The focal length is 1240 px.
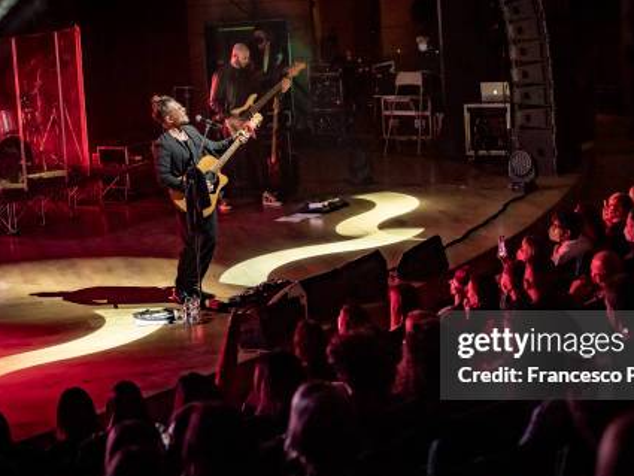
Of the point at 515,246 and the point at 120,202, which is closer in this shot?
the point at 515,246

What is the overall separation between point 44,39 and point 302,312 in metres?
9.93

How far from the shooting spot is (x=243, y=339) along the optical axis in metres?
7.65

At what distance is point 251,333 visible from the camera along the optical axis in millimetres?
7585

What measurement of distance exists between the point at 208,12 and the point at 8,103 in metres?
3.88

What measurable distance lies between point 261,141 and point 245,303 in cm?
531

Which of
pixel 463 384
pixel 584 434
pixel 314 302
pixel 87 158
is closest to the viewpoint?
pixel 584 434

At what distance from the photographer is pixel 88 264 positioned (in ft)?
35.4

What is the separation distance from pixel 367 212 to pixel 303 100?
6.27 metres

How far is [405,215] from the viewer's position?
12.2 m

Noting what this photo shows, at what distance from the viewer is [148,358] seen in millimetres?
7788

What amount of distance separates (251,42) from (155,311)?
10.2 metres

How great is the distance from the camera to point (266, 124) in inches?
569

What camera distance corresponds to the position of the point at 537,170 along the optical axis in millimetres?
14348

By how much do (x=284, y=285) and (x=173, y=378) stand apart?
1.70 metres

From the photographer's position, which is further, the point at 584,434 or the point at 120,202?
the point at 120,202

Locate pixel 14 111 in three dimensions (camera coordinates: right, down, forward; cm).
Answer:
(-384, -161, 1594)

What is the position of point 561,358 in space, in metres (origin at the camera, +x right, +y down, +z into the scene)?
(0.93, 0.46, 4.68)

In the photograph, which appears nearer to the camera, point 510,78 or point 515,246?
point 515,246

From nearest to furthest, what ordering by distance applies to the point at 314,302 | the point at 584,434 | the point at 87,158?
the point at 584,434 < the point at 314,302 < the point at 87,158

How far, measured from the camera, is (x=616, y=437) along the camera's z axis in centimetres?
284

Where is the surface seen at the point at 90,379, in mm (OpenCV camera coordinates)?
(-1347, 843, 7429)

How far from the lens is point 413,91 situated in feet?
56.1
